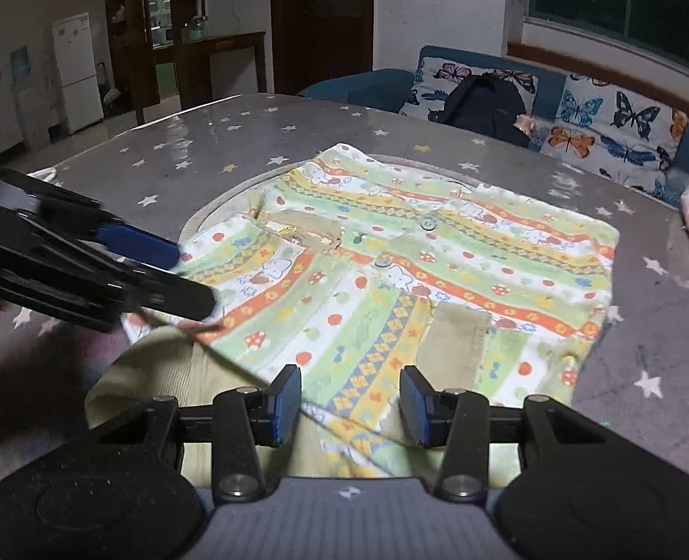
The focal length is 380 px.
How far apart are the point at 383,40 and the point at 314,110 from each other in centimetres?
172.1

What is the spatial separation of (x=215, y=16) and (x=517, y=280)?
334.6 cm

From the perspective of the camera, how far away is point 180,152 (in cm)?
49.9

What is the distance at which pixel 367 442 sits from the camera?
0.16 metres

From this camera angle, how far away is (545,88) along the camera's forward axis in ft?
4.72

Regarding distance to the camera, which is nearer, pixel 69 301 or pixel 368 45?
pixel 69 301

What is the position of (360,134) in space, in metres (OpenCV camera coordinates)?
(0.022, -0.212, 0.529)

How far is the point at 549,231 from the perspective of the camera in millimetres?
315

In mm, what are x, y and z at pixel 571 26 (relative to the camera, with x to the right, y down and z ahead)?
(1413, -1587, 1670)

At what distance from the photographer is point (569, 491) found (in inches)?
1.79

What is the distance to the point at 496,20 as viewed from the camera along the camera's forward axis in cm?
152.9

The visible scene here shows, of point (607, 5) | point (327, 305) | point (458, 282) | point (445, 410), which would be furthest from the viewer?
point (607, 5)

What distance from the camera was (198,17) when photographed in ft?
7.91

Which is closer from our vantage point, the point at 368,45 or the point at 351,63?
the point at 368,45

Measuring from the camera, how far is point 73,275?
0.365 feet

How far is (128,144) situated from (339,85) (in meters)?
1.14

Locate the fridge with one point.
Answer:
[75, 70]

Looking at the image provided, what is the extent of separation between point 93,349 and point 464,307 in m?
0.25
